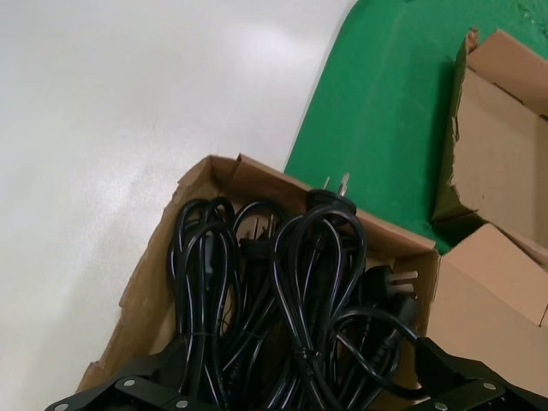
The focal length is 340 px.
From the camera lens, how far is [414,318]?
0.852 feet

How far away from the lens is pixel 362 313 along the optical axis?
0.222 metres

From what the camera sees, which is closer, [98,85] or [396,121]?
[98,85]

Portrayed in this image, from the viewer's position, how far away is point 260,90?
1.091 ft

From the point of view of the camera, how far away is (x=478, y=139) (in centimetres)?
41.0

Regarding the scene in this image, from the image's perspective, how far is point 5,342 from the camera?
216 millimetres

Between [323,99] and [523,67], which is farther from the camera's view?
[523,67]

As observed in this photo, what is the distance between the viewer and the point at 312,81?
0.356 meters

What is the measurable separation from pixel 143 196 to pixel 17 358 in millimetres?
135

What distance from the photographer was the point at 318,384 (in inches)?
7.30

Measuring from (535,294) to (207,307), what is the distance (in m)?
0.322

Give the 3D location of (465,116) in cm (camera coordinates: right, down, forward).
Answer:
(23.5, -11.4, 41.3)

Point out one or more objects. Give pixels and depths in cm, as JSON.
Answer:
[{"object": "empty box", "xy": [496, 110], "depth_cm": 43.6}, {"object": "carton wall", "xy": [257, 175], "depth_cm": 24.7}]

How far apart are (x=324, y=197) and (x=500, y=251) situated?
0.626ft

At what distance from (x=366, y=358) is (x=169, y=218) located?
17.8cm

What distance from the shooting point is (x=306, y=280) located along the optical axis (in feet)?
0.727

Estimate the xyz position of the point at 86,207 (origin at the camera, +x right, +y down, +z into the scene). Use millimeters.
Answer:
(-144, 0, 253)

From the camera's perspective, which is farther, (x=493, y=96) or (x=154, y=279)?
(x=493, y=96)
